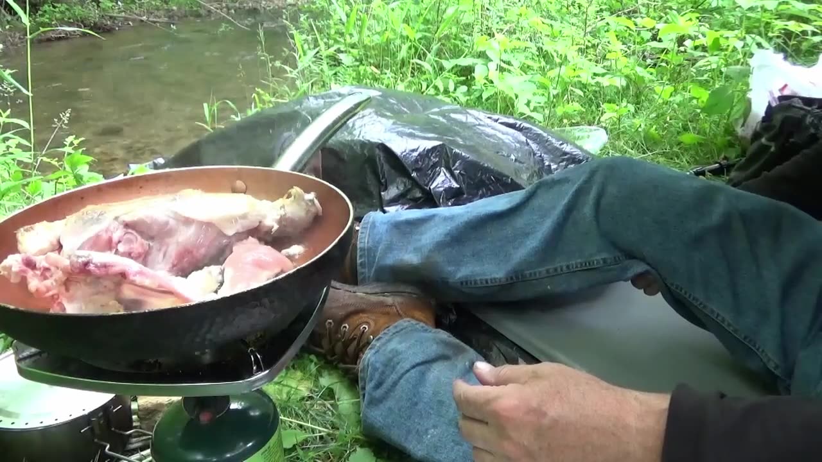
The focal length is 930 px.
The distance between the lens and the camping stove located at (202,389) is 738 mm.
The distance from the camping stove located at (202,389) to the brown leather boot located at (364,318) is 332 mm.
The brown leather boot located at (364,318) appears at a camera distance of 1049 mm.
